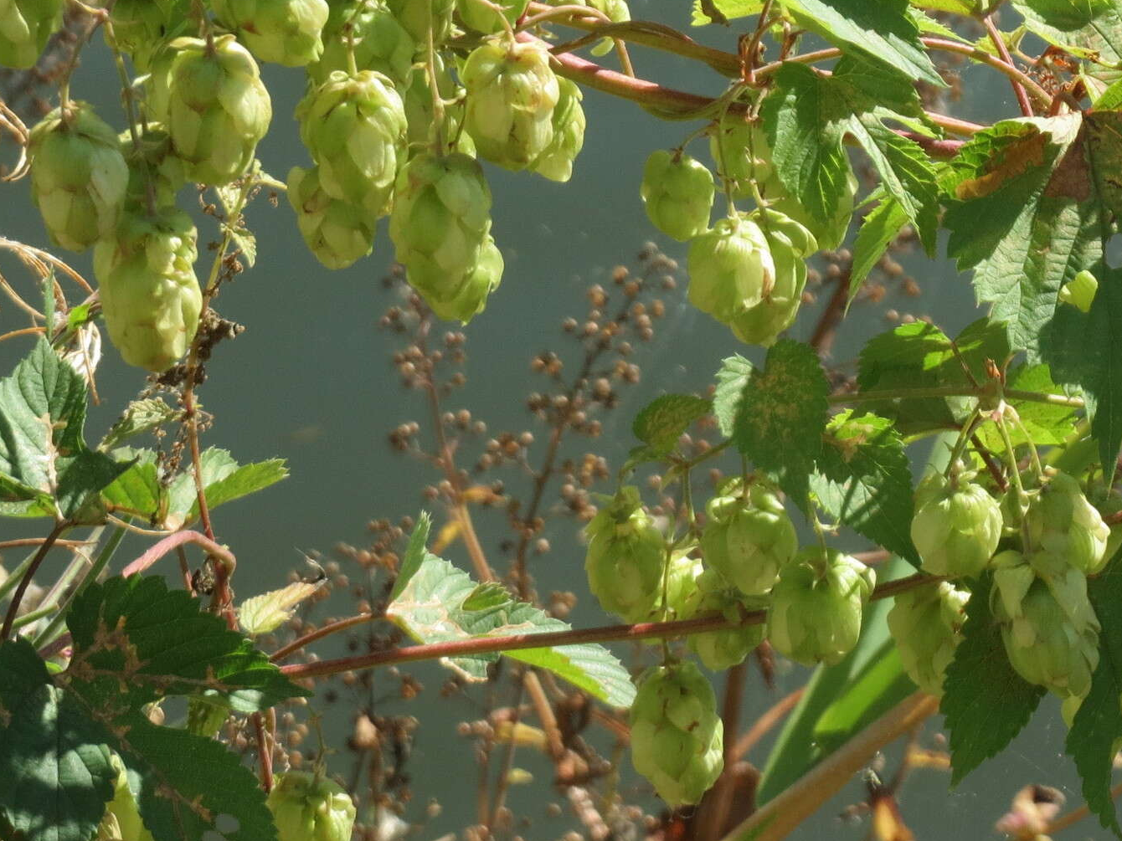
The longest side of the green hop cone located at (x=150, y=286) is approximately 1.3 inches.
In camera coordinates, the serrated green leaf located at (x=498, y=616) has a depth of 25.3 inches.
